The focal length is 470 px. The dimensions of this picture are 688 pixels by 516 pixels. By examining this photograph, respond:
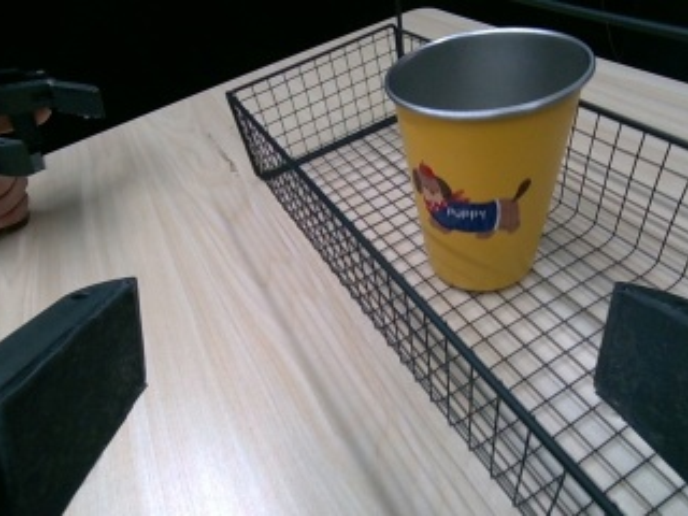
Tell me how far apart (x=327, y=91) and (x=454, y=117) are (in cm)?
33.0

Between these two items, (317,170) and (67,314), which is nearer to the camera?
(67,314)

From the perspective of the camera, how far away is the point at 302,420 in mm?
226

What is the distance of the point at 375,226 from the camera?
1.041 ft

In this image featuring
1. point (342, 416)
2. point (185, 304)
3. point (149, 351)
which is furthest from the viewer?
point (185, 304)

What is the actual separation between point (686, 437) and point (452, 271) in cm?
18.5

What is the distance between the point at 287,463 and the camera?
0.693 ft

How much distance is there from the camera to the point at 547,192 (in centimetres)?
21.6

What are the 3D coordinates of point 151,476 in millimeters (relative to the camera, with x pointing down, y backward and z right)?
(104, -217, -92)

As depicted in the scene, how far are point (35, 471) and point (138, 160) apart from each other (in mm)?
440

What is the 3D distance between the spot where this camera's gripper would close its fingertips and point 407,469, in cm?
12.4

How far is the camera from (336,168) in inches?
14.62

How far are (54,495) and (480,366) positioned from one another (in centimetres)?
11.2

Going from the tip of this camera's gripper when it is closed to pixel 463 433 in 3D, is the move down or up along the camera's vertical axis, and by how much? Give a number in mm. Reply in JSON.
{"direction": "down", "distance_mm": 71}

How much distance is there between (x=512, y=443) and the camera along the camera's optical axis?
0.656 ft

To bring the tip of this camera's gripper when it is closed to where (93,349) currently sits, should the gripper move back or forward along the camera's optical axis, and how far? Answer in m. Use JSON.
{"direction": "back", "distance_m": 0.041}

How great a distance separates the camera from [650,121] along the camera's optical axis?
34.7 centimetres

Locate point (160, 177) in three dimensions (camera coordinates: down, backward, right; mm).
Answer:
(-74, -418, -168)

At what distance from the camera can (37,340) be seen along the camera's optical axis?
0.210 ft

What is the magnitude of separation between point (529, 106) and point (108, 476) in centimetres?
24.8

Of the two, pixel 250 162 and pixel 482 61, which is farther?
pixel 250 162

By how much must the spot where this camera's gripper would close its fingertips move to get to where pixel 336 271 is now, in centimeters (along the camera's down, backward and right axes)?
(0.2, -18.0, -0.8)

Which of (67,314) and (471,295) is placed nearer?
(67,314)

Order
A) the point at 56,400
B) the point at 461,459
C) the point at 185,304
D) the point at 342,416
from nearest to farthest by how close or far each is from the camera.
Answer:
the point at 56,400
the point at 461,459
the point at 342,416
the point at 185,304

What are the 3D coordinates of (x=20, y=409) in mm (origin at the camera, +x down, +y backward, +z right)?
(19, -56, -40)

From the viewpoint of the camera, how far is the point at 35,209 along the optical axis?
0.417m

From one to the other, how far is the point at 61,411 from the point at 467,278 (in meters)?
0.214
